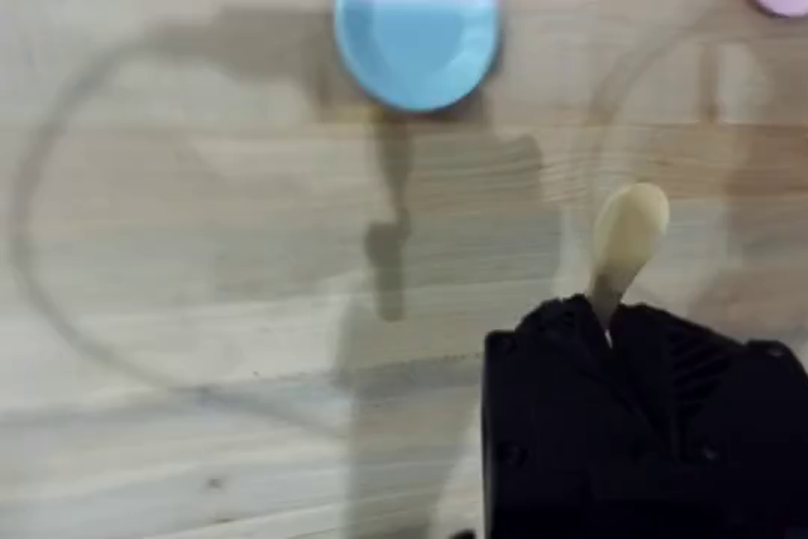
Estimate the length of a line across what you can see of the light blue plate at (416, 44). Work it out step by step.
Real size ≈ 7.5 cm
Edge pixels: (341, 56), (493, 56)
Size in pixels = 493 - 341 = 152 px
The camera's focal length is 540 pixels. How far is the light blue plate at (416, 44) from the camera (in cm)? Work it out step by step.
Distance from the camera = focal length * real size / size in pixels = 540 * 7.5 / 152 = 26.6 cm
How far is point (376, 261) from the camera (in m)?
0.306
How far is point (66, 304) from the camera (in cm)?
27.1
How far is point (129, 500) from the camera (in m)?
0.310
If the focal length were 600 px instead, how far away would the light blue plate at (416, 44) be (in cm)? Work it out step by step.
Distance from the camera = focal length * real size / size in pixels = 600 * 7.5 / 152 = 29.6 cm
